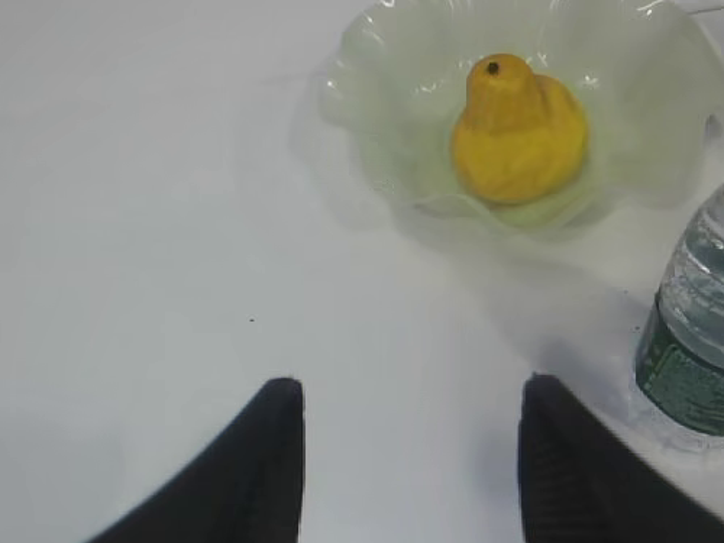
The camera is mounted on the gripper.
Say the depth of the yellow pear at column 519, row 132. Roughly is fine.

About 36 cm from the camera.

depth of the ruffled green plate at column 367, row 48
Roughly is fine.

43 cm from the camera.

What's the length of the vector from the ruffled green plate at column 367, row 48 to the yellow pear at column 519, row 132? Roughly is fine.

They're about 12 cm apart.

